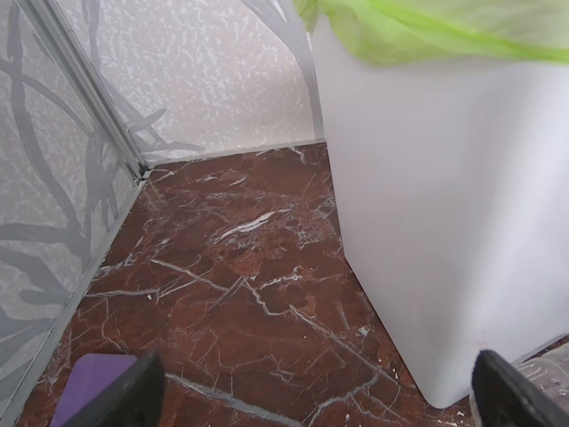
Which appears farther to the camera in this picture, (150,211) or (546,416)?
(150,211)

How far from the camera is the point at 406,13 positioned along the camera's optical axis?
0.111 m

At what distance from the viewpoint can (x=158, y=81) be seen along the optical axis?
58.4 cm

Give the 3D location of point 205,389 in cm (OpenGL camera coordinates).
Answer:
(-7.8, -16.7, -34.5)

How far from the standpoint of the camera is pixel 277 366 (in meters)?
0.344

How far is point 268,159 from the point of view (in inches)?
23.53

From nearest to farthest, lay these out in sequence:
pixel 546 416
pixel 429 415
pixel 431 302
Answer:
pixel 546 416 → pixel 431 302 → pixel 429 415

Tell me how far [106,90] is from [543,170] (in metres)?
0.677

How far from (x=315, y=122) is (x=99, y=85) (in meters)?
0.393

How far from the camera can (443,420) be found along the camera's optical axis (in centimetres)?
27.7

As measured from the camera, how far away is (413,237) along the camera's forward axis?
186mm

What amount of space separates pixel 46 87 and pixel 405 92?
59.0cm

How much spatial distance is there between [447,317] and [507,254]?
72mm

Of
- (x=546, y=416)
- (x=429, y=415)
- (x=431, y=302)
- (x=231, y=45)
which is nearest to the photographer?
(x=546, y=416)

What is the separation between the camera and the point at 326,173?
0.538 meters

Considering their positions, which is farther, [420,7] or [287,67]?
[287,67]

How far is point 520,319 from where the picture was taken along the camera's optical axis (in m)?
0.186

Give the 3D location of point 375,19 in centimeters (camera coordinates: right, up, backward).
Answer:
(3.8, 7.6, -12.4)

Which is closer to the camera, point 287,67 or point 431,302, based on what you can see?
point 431,302

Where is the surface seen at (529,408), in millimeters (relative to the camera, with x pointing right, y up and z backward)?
(55, -41, -67)

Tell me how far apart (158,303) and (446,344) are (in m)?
0.353

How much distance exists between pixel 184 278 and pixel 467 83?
1.376 feet

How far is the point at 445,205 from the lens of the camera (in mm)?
140
